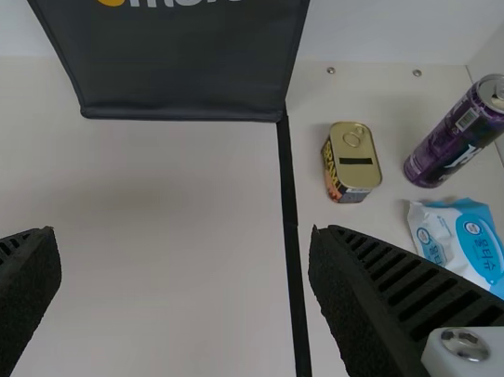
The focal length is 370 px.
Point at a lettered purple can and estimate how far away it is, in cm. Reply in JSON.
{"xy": [457, 135], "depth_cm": 40.7}
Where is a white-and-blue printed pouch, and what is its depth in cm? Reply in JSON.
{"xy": [461, 240], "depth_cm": 40.8}
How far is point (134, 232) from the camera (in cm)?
46.6
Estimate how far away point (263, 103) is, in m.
0.519
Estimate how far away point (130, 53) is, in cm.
44.3
